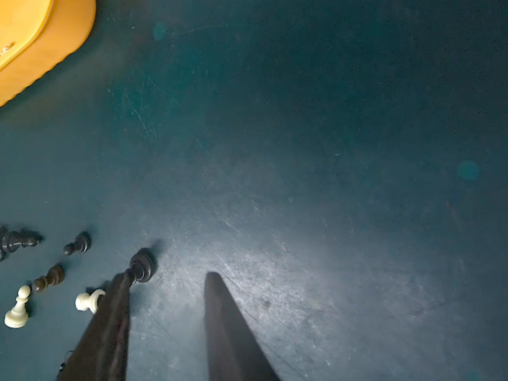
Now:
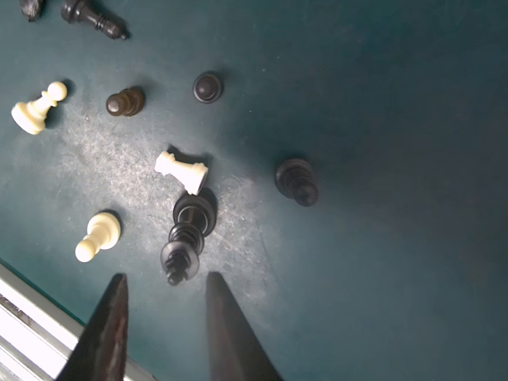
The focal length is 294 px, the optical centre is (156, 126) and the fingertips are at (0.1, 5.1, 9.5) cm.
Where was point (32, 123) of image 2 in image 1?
[15, 321]
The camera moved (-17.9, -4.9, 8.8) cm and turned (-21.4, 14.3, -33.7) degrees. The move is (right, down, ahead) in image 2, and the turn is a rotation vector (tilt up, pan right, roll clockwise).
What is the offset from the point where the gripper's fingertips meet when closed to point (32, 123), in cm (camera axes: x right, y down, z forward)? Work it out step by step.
Same point in image 1: (15, 321)
Lens distortion: small
With the camera's turn undone = (15, 321) rotated by (21.4, -14.3, 33.7) degrees = (-128, 83)
Parallax in x = -128 - 32 = -160 px
Pixels from centre = -128 - 156 = -284 px
Depth = (focal length · move right - pixels from centre · move ahead) / parallax = (294 · (-17.9) - (-284) · 8.8) / (-160) = (-5262.6 - (-2499.2)) / (-160) = -2763.4 / (-160) = 17.3 cm
Right of the camera = (x - centre x) · depth / focal length = (32 - 156) · 17.3 / 294 = -7.3 cm
Down from the camera = (y - centre y) · depth / focal length = (123 - 126) · 17.3 / 294 = -0.2 cm
From the fingertips = (right, down, depth) - fingertips = (-7.3, -0.2, 17.3) - (0.1, 5.1, 9.5) = (-7.4, -5.3, 7.8) cm
Between the fingers? no
